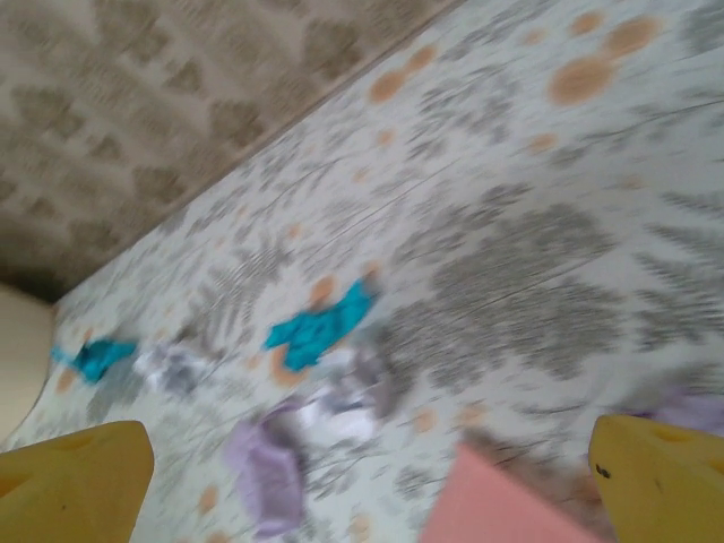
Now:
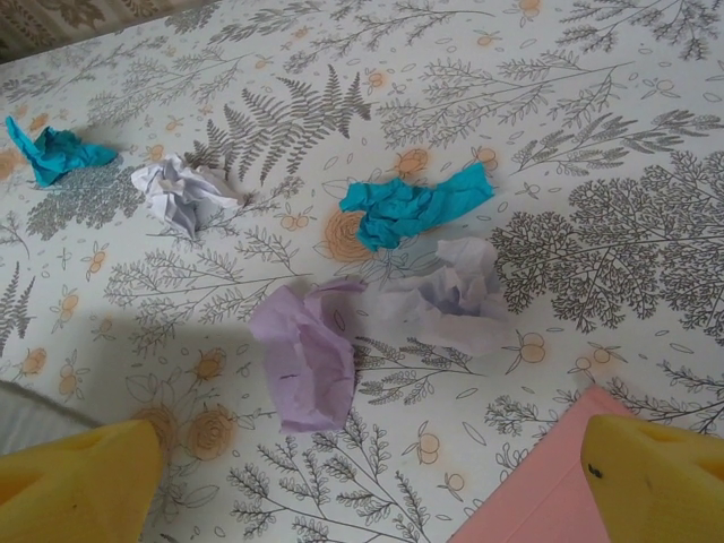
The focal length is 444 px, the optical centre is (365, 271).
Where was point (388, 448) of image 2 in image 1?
[333, 535]
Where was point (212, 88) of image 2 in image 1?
[190, 273]
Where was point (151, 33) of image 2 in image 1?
[150, 242]
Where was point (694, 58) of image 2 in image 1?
[499, 141]
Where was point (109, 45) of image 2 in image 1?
[125, 261]
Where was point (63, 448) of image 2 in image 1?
on the gripper
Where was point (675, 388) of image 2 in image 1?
[526, 424]
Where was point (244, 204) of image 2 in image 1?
[218, 359]
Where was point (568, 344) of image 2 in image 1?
[445, 408]
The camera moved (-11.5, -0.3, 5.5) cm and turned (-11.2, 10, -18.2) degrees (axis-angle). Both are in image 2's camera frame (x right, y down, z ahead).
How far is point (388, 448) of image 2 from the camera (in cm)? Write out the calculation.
In image 1: (333, 535)
Lens distortion: small
Without the rotation = (333, 535) rotated by (11.2, -10, 18.2) degrees = (196, 405)
Disparity in x = 196 - 388 = -192 px
Pixels from centre = 196 - 365 = -169 px
Depth = (focal length · move right - pixels from centre · move ahead) / disparity = (444 · (-11.5) - (-169) · 5.5) / (-192) = (-5106 - (-929.5)) / (-192) = -4176.5 / (-192) = 21.8 cm
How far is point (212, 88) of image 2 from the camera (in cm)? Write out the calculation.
In image 1: (190, 273)
Lens distortion: small
Without the rotation = (190, 273) rotated by (11.2, -10, 18.2) degrees = (110, 107)
Disparity in x = 110 - 212 = -102 px
Pixels from centre = 110 - 365 = -255 px
Depth = (focal length · move right - pixels from centre · move ahead) / disparity = (444 · (-11.5) - (-255) · 5.5) / (-102) = (-5106 - (-1402.5)) / (-102) = -3703.5 / (-102) = 36.3 cm
